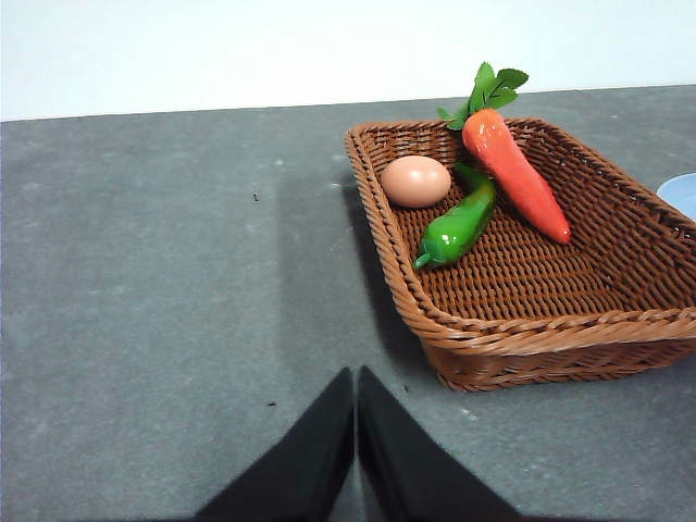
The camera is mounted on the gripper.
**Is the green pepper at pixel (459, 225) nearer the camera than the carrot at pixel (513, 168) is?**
Yes

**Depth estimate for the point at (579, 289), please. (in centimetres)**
33.5 cm

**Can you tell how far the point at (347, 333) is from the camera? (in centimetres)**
31.6 cm

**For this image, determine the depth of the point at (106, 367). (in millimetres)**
291 mm

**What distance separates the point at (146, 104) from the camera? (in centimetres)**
67.9 cm

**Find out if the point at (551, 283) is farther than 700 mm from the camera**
No

